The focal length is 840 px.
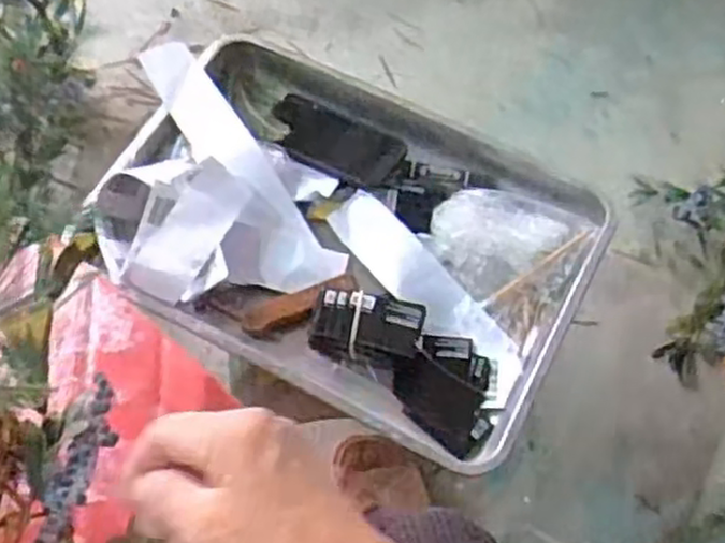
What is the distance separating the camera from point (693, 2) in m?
1.380

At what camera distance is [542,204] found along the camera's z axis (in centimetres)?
90.4

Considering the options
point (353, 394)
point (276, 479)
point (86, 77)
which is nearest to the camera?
point (276, 479)

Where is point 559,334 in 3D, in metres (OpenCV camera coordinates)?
(0.192, 0.061, 0.823)

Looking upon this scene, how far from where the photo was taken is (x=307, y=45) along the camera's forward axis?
1.308 meters

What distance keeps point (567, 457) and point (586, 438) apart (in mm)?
34

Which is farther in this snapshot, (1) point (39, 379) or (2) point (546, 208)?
(2) point (546, 208)

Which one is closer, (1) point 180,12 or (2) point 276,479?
(2) point 276,479

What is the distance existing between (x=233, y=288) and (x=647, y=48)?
2.680 feet

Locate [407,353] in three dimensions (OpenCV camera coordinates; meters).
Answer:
(0.046, 0.083, 0.854)

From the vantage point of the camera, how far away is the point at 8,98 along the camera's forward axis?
3.533 ft

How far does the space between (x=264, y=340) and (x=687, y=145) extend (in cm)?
70.2

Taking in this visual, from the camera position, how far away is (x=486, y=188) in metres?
0.930

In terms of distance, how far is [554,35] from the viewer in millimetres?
1346

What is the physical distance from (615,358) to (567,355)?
6.0 cm

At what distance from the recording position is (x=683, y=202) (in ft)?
3.675

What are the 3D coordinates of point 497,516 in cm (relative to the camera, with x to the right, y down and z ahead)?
(16.3, 29.5, 101.4)

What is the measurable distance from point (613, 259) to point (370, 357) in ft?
1.462

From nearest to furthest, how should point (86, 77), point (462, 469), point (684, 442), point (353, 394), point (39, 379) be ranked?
point (39, 379)
point (462, 469)
point (353, 394)
point (684, 442)
point (86, 77)

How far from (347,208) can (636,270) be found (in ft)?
1.484

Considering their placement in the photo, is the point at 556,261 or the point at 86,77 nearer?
the point at 556,261

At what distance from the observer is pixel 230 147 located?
0.919m

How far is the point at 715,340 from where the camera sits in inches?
42.96
